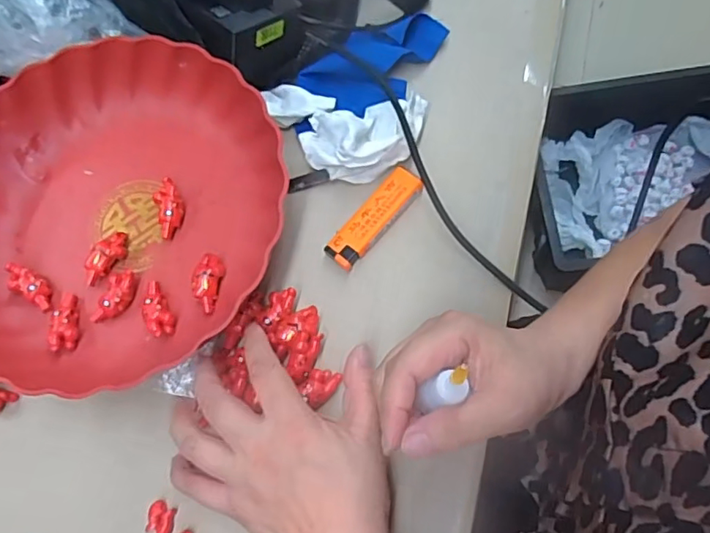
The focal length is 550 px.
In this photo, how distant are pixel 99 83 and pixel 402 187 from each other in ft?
0.79

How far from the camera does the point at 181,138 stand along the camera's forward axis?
409 mm

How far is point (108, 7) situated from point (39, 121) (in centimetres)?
10.1

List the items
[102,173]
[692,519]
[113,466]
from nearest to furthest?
[692,519]
[113,466]
[102,173]

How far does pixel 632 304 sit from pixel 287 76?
0.29 metres

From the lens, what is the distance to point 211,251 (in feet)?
1.28

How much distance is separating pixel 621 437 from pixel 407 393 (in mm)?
97

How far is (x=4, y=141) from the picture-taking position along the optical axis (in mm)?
410

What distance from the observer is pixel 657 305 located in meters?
0.26

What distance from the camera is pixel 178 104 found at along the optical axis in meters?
0.41

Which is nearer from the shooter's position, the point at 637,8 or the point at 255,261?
the point at 255,261

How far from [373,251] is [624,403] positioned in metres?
0.18

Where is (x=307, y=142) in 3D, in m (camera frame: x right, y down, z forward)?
(-0.034, -0.088, 0.388)

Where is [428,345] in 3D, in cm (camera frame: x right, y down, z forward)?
(3.6, 3.9, 27.2)

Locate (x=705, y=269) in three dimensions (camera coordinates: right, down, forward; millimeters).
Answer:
(161, 1, 251)

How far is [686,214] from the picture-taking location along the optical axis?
262 mm

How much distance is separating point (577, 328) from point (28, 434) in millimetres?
358

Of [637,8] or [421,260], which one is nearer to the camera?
[421,260]

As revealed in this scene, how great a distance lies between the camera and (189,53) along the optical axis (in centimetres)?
39.4

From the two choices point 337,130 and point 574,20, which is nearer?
point 337,130

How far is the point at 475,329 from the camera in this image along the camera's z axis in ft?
0.92

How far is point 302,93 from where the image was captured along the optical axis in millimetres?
406

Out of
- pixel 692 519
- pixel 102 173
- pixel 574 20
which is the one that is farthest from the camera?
pixel 574 20
